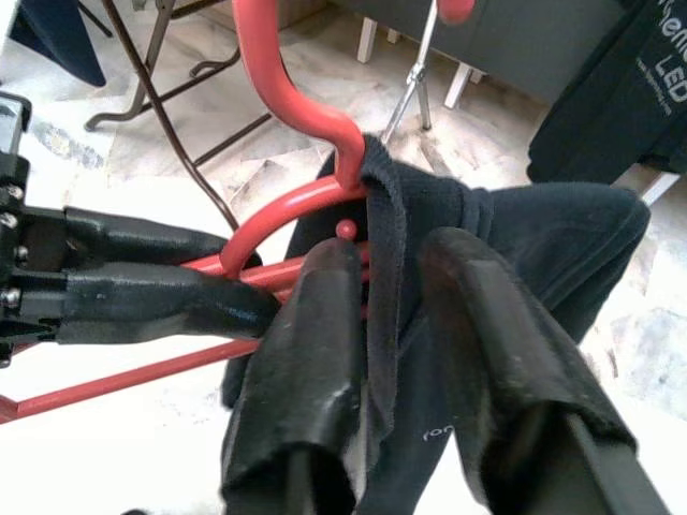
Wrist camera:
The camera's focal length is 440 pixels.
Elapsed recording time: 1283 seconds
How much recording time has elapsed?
1283 seconds
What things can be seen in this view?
Black gripper fingers, dark cloth, red rack, folding metal legs, tiled floor
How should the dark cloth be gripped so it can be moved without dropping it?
Pinch a thick fold firmly
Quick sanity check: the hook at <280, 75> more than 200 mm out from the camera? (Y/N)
N
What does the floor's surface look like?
The floor has pale tiles with a marbled pattern of grey and brownish veins.
